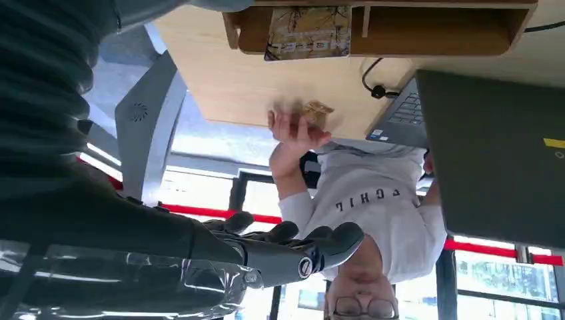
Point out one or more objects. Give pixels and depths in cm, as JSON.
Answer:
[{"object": "tray", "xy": [434, 34], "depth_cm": 20.5}]

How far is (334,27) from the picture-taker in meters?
0.184

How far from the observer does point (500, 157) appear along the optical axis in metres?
0.332

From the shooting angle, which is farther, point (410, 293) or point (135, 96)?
point (410, 293)

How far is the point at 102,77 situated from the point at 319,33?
237.3 centimetres

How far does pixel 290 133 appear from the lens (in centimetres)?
60.5

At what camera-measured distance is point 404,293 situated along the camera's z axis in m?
3.175

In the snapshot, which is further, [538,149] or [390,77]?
[390,77]

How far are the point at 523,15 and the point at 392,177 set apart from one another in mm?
768

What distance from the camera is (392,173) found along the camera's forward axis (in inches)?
36.29

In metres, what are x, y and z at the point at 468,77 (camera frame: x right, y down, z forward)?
(0.267, -0.123, 0.413)

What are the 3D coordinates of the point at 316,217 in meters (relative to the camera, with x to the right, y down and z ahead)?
(0.103, 0.171, 0.900)

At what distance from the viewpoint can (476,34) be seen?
20.0 cm

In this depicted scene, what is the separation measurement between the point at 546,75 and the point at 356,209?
1.772 feet

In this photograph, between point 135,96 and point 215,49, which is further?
point 135,96

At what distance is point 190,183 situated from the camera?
3.608 m

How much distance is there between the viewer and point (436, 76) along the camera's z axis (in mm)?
409

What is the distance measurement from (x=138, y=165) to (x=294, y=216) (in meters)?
0.740
